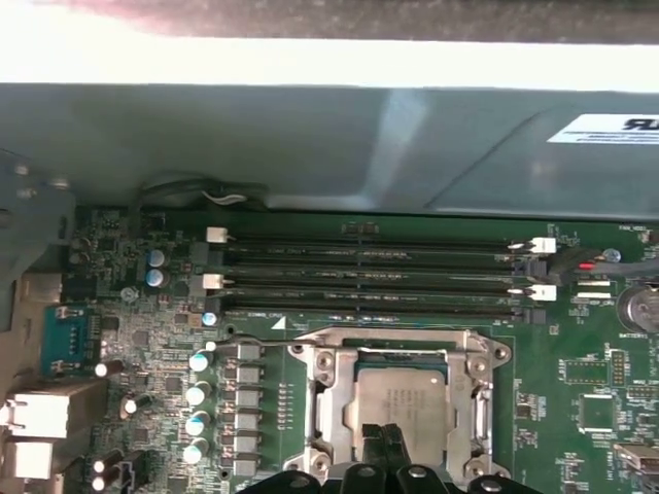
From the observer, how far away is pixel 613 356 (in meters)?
0.188

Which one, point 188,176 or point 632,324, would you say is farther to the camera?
point 632,324

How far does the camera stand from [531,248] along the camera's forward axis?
6.97 inches

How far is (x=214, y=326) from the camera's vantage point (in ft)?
0.629

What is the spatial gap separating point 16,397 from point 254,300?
4.03 inches

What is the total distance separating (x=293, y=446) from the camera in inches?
7.39

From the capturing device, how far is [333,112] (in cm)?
9.4

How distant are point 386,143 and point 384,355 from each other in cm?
10.9

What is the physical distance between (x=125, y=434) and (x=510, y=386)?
182 millimetres

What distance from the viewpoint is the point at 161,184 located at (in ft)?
0.506

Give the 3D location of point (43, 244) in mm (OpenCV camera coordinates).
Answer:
(-105, -3, 147)

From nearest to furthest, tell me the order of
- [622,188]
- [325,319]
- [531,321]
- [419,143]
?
[419,143] → [622,188] → [531,321] → [325,319]

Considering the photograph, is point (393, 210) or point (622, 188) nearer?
point (622, 188)

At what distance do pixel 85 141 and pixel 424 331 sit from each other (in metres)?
0.152

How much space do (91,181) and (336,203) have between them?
101 mm

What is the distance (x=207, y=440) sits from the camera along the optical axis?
0.189 metres

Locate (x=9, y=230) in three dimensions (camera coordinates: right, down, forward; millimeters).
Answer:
(-104, -7, 131)

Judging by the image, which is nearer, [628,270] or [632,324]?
[628,270]

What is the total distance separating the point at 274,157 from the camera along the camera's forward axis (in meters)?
0.131

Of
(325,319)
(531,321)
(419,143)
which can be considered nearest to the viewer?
(419,143)

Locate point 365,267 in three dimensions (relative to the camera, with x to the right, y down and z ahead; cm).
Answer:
(1.6, 0.7, 19.1)

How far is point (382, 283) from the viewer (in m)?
0.191

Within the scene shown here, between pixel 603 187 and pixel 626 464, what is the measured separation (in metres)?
0.134
